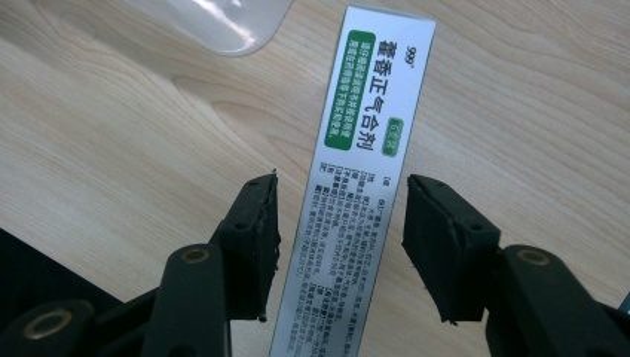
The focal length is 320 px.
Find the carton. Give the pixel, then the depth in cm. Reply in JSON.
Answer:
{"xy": [357, 194], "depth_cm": 8.2}

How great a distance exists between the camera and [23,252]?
0.215 m

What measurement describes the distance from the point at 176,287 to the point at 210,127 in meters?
0.147

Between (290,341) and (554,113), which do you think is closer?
(290,341)

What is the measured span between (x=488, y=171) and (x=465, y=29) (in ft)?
0.276

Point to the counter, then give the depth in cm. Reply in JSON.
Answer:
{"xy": [112, 149], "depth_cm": 19.4}

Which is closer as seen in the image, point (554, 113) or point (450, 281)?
point (450, 281)

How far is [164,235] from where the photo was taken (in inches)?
7.69

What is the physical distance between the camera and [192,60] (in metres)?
0.191

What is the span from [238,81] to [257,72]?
0.013m

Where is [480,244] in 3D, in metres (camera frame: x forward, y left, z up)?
(0.069, -0.036, -0.014)

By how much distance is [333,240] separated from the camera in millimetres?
84

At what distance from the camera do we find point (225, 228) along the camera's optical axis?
73 millimetres

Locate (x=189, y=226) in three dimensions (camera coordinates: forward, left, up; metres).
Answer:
(0.195, 0.075, -0.029)

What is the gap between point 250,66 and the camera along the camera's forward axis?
19.0 centimetres

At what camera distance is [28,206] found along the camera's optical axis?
197mm

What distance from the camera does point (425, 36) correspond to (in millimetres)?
94

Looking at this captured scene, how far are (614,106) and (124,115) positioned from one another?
288mm

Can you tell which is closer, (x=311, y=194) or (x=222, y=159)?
(x=311, y=194)
